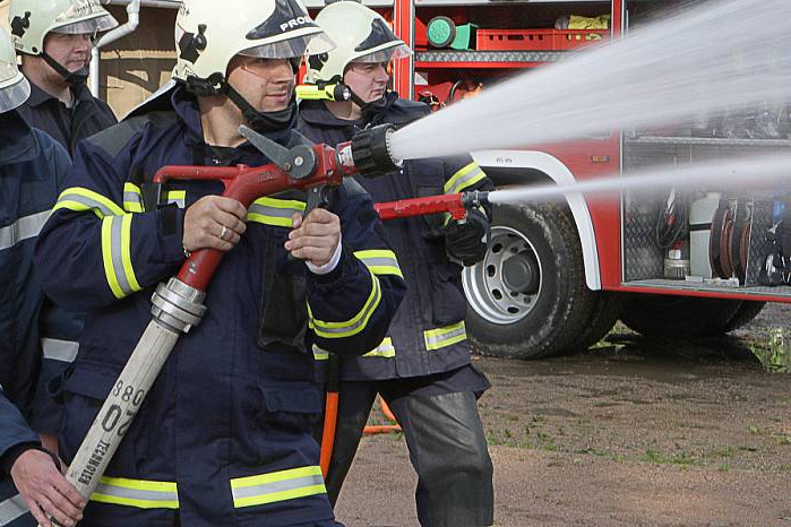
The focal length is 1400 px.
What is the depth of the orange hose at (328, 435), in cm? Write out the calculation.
Edge pixels: (333, 392), (324, 477)
Actual span ~ 26.8 cm
Span in the image = sqrt((333 - 324)**2 + (477 - 392)**2) = 85 px
Distance from the camera = focal length * actual span / span in the image = 1400 * 26.8 / 85 = 441.4 cm
